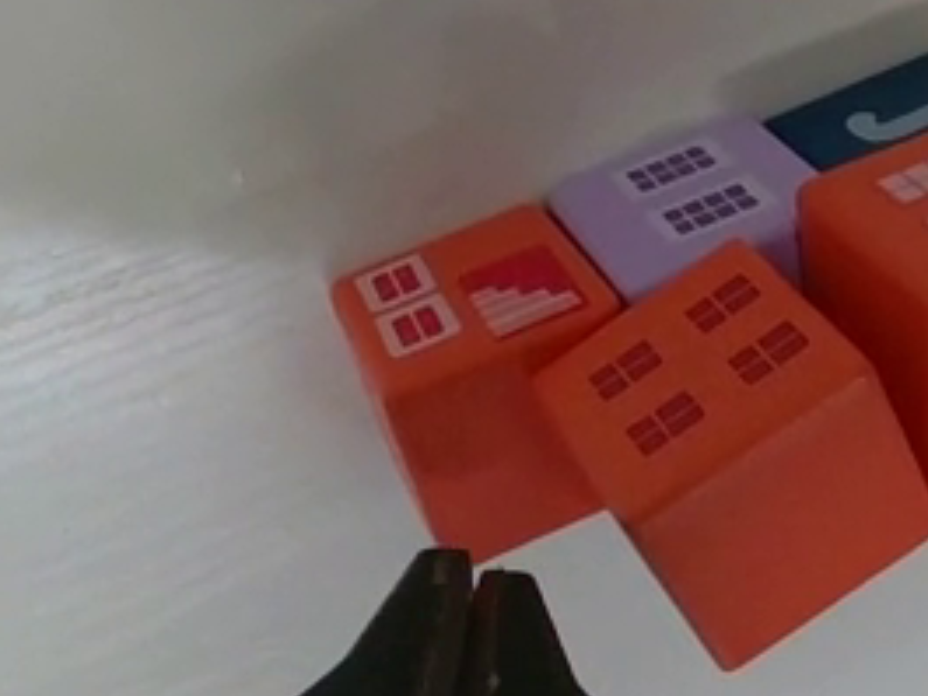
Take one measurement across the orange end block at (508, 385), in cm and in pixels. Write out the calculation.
True size ≈ 4.0 cm
Opposite edges: (446, 235), (566, 522)
Size in pixels = √((566 − 446)² + (522 − 235)²) = 311 px
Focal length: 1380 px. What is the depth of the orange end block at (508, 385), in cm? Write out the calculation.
Depth = focal length × true size ÷ size in pixels = 1380 × 4.0 ÷ 311 = 17.7 cm
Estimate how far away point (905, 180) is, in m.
0.15
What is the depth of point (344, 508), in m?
0.20
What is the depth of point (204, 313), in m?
0.17
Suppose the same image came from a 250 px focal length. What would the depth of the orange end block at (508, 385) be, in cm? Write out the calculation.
Depth = focal length × true size ÷ size in pixels = 250 × 4.0 ÷ 311 = 3.2 cm
